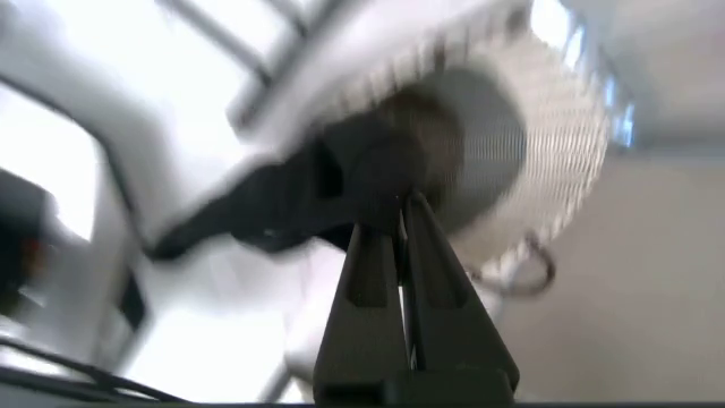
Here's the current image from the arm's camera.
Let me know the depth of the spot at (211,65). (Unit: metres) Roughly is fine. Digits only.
0.74
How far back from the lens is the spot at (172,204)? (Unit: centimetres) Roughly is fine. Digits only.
74
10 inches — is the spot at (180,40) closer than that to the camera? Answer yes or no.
No
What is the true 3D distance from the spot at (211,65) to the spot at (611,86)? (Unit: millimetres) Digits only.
1319
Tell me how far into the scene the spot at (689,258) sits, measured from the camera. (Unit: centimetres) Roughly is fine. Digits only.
87
